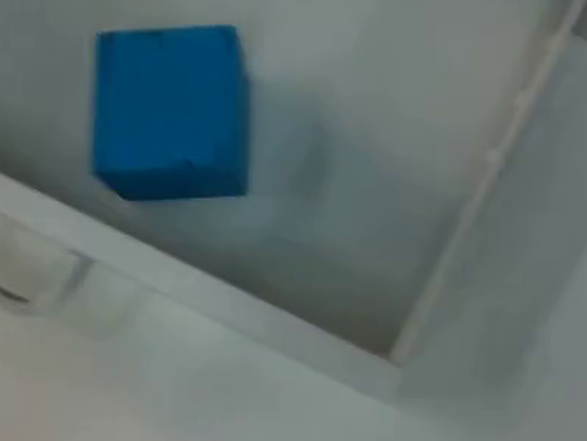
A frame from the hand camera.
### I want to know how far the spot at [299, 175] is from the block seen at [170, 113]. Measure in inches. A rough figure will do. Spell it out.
Three inches

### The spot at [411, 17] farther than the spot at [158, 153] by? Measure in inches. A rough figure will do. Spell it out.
Three inches

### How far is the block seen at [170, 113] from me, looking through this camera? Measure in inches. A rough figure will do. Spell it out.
Thirteen inches

